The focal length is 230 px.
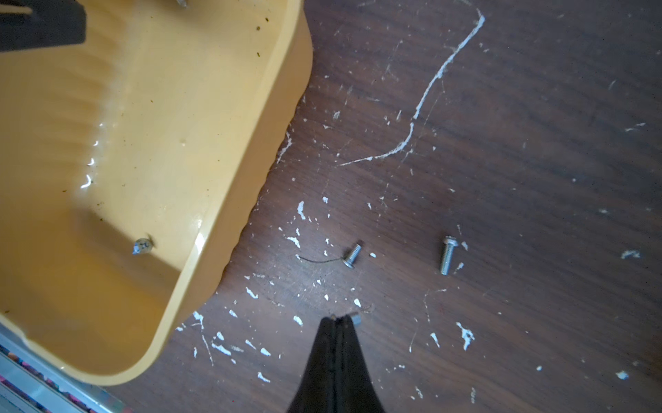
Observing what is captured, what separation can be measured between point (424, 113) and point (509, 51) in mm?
59

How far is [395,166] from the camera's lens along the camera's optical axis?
15.6cm

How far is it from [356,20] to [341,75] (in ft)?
0.109

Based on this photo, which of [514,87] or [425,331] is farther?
[425,331]

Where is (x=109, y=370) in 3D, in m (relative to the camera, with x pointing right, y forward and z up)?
(-0.121, 0.128, -0.084)

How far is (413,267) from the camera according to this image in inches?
6.33

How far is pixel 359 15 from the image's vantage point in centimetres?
15.0

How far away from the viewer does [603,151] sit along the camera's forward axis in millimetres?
138

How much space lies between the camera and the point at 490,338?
15.8cm

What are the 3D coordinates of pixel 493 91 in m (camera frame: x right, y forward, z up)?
(0.101, 0.143, 0.067)

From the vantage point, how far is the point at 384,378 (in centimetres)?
17.2

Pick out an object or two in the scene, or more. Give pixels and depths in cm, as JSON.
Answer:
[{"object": "table", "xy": [502, 143], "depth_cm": 14.5}]

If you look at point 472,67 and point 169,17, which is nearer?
point 472,67

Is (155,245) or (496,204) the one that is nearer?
(496,204)

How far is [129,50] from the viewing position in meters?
0.175

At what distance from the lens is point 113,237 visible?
191mm

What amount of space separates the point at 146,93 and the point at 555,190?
290mm

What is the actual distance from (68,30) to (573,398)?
35.0cm
